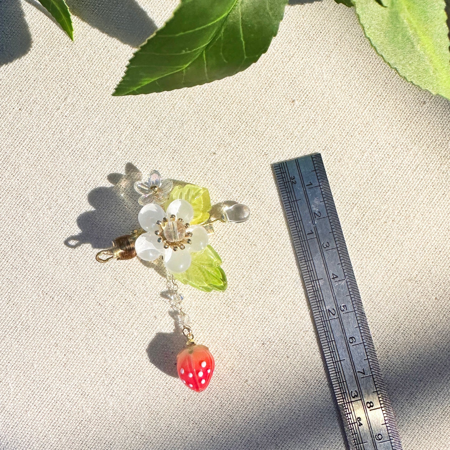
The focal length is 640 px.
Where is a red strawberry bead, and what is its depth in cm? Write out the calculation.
Position in the image: (195, 367)
Opposite edges: (193, 343), (198, 392)
Apparent size = sqrt((198 - 193)^2 + (392 - 343)^2) = 49 px
Real size ≈ 1.5 cm
Distance = focal length * real size / apparent size = 640 * 1.5 / 49 = 19.6 cm
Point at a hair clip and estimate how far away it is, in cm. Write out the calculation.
Position in the image: (180, 253)
Opposite edges: (158, 172), (200, 391)
Apparent size = sqrt((200 - 158)^2 + (391 - 172)^2) = 223 px
Real size ≈ 6.9 cm
Distance = focal length * real size / apparent size = 640 * 6.9 / 223 = 19.8 cm
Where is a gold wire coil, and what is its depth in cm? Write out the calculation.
Position in the image: (120, 248)
Opposite edges: (98, 261), (143, 231)
Apparent size = sqrt((143 - 98)^2 + (261 - 231)^2) = 54 px
Real size ≈ 1.6 cm
Distance = focal length * real size / apparent size = 640 * 1.6 / 54 = 19.0 cm
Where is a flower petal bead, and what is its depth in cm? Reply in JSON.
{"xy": [148, 246], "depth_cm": 19.1}
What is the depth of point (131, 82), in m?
0.13
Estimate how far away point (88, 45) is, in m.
0.20
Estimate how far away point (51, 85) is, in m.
0.20
